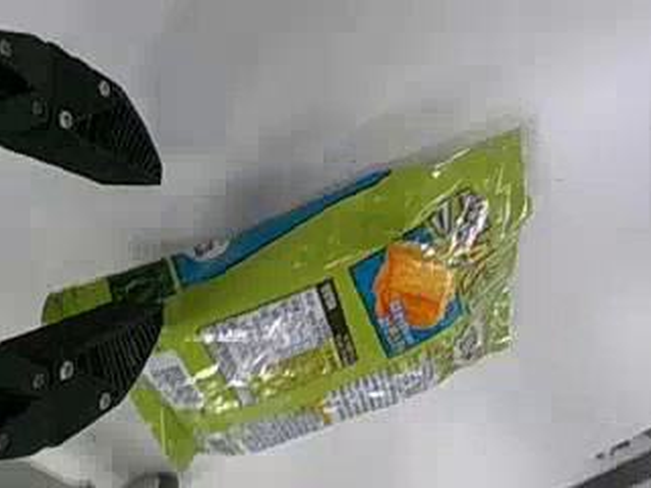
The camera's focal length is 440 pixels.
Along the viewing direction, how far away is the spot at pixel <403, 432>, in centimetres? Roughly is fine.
~38 centimetres
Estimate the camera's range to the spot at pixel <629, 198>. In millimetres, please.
~282 millimetres
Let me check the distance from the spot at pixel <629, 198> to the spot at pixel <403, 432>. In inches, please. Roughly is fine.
~10 inches
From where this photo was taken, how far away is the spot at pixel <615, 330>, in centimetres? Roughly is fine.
~36 centimetres
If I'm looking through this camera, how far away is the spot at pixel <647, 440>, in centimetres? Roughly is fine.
~213 centimetres
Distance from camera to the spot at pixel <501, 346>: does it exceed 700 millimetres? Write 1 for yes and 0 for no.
0
